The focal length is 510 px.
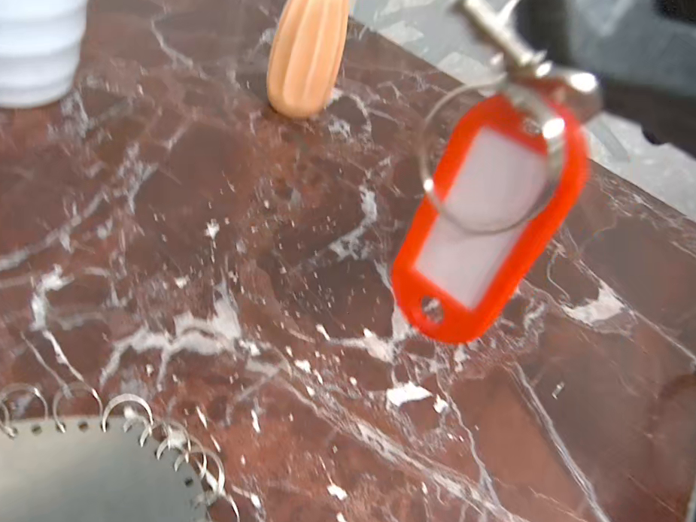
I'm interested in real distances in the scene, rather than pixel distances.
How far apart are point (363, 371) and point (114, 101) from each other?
11.18 inches

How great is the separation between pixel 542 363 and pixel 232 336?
0.20 metres

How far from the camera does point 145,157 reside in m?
0.36

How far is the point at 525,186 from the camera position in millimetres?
90

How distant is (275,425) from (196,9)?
0.47 metres

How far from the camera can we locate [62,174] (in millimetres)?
318

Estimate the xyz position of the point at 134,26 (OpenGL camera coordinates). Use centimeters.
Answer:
(-21.3, 21.5, -48.4)

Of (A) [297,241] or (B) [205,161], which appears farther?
(B) [205,161]

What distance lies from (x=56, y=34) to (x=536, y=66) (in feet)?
1.17

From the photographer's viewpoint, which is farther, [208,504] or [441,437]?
[441,437]

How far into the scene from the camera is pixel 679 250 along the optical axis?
51.2 centimetres

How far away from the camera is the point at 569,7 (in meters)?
0.08

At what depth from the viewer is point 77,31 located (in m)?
0.35

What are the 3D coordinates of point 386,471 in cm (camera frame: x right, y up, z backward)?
(1.7, -10.1, -25.8)

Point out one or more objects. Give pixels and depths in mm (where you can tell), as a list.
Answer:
- keyring (436, 272)
- tabletop (14, 235): 273 mm
- red-tagged key (487, 218): 95 mm

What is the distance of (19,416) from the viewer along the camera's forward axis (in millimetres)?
209

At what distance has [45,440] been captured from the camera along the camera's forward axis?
0.654 feet

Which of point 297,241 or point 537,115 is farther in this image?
point 297,241
